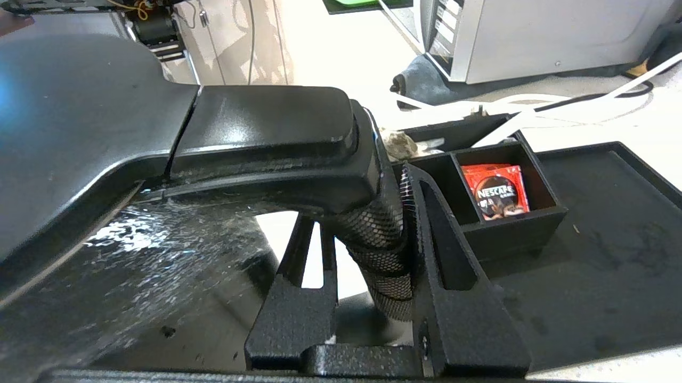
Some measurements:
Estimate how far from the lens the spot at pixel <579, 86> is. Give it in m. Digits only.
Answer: 0.568
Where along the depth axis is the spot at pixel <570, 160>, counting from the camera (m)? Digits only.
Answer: 0.441
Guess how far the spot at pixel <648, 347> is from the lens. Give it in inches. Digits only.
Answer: 10.9
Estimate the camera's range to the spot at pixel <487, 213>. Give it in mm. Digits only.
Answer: 344
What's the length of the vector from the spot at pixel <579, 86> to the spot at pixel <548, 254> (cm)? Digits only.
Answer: 37.5
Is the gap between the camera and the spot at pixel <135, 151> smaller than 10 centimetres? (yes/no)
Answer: yes
